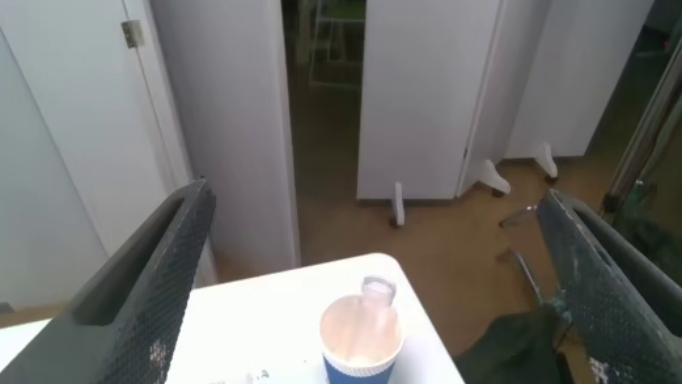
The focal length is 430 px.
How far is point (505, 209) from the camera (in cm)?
169.8
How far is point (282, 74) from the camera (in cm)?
96.5
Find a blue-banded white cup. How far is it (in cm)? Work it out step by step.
Position in the image: (361, 333)
Opposite edges: (324, 353), (402, 345)
Apparent span = sqrt((402 - 324)**2 + (353 - 345)**2) = 78 px
True span ~ 6.6 cm
Depth = focal length * true span / apparent span = 430 * 6.6 / 78 = 36.4 cm
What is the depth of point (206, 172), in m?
1.204
